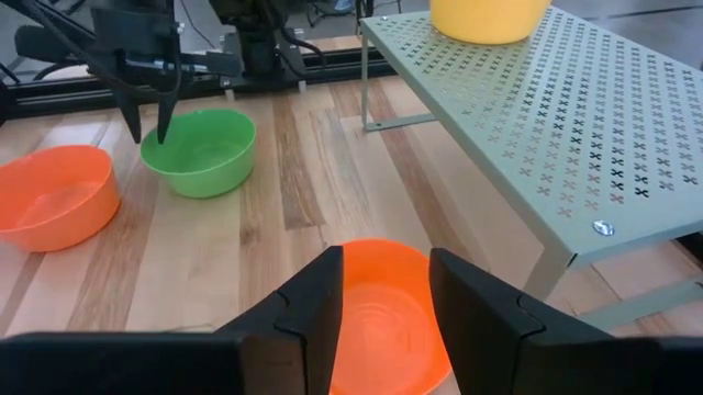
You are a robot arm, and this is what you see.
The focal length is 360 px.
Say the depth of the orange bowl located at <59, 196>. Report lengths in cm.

37.8 cm

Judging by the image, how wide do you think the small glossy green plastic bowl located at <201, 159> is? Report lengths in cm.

11.2 cm

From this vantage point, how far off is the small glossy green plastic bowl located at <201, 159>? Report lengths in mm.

425 mm

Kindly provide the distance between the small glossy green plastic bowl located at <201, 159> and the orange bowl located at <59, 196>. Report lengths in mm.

148 mm

